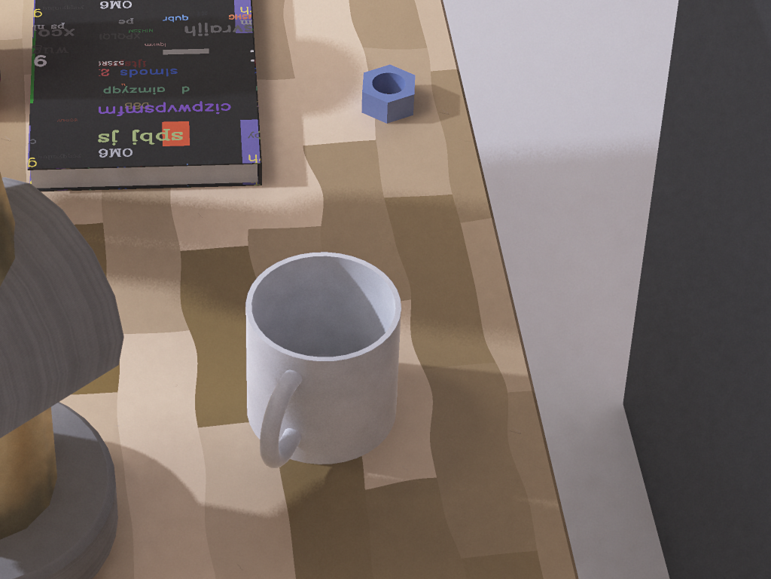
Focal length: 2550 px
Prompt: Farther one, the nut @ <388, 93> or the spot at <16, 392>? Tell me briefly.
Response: I think the nut @ <388, 93>.

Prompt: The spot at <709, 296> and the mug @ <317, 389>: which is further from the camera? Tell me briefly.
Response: The spot at <709, 296> is the farther one.

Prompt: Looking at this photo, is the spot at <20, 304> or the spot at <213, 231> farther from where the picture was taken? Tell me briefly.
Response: The spot at <213, 231> is deeper.

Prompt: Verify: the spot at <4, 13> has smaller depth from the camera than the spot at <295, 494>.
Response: no

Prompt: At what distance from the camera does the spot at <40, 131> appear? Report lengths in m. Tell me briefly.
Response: Approximately 1.53 m.

